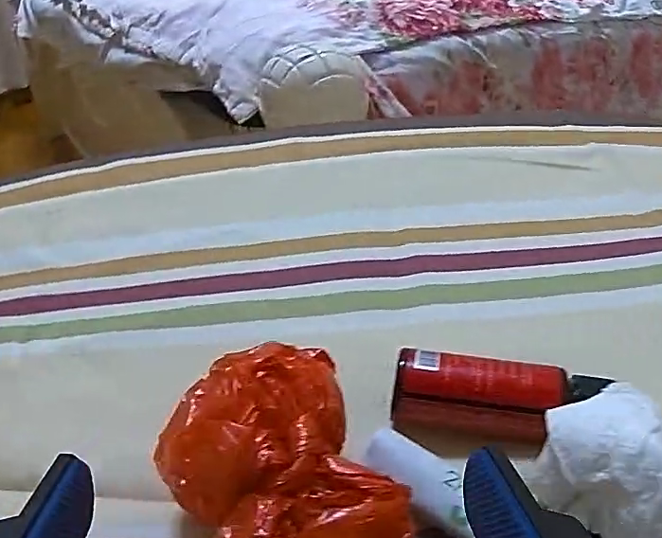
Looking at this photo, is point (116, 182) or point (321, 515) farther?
point (116, 182)

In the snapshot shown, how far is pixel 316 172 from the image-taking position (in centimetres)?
31.0

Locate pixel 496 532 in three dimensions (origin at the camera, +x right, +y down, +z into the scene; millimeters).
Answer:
(31, 48, 96)

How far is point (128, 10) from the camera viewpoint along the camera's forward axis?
744 mm

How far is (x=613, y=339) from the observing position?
0.662 feet

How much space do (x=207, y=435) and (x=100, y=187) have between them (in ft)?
0.759

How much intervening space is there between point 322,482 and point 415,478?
3.5cm

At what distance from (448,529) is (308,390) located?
0.054 m

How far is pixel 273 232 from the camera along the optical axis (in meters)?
0.268

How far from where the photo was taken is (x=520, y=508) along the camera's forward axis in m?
0.091

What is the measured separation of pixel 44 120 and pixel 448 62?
1880 millimetres

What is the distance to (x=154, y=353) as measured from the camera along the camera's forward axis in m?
0.210

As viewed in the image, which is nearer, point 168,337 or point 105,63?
point 168,337

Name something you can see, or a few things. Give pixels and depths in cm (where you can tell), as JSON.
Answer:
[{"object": "crumpled orange plastic bag", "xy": [284, 491], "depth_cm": 12.4}, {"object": "red cylindrical can", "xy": [478, 396], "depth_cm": 16.3}, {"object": "striped cloth", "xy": [175, 244], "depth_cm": 26.7}, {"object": "white tube", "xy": [421, 481]}]

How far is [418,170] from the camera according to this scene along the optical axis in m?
0.305

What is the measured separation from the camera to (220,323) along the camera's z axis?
222mm

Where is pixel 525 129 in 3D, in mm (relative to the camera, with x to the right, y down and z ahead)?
(122, -88, 344)

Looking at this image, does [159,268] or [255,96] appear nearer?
[159,268]
